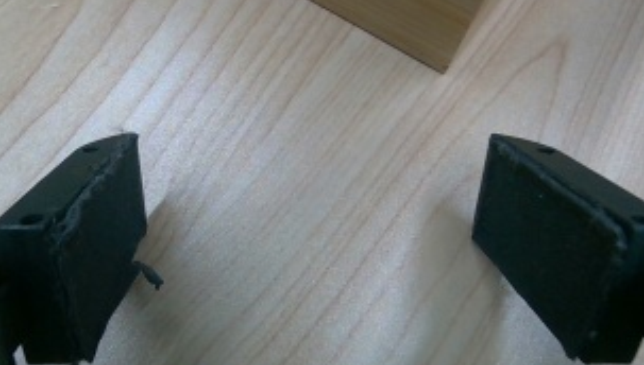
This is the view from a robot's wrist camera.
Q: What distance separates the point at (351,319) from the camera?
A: Roughly 96 millimeters
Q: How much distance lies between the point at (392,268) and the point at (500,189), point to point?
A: Roughly 28 millimeters
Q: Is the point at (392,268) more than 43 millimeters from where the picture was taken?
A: Yes
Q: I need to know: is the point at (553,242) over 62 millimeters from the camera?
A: Yes
